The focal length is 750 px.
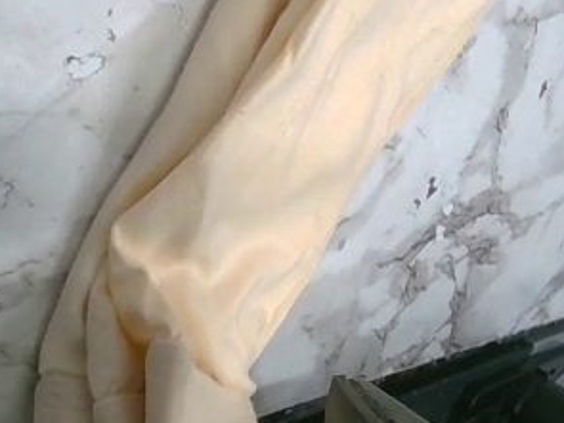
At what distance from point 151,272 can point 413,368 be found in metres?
0.24

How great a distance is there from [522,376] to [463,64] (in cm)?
30.7

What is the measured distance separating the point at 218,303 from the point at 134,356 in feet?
0.10

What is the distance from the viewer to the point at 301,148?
0.19 m

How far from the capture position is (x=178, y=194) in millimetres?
166

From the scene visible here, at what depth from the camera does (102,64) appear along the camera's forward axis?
15.2 centimetres

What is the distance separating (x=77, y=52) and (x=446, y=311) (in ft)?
0.88

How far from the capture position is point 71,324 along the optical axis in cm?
16.8

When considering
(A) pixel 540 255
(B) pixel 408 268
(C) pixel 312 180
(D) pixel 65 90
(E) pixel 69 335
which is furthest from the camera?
(A) pixel 540 255

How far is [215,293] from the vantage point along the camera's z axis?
0.625 feet

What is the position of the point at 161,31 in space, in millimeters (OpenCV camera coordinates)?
(-26, -38, 161)

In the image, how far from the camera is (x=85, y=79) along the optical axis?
150 mm

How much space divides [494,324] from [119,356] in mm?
317

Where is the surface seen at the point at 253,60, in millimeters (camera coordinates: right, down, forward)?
(-7, -33, 173)

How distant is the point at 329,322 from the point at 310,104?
0.12m

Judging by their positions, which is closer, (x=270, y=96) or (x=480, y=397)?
(x=270, y=96)

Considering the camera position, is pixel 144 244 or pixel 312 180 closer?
pixel 144 244

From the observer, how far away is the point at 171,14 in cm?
16.1

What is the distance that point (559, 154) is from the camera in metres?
0.39

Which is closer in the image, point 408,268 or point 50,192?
point 50,192

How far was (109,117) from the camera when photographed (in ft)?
0.52

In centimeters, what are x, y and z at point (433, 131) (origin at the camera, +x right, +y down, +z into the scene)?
(5.2, -2.7, 27.8)

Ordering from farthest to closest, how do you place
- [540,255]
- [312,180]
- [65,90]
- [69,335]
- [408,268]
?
1. [540,255]
2. [408,268]
3. [312,180]
4. [69,335]
5. [65,90]
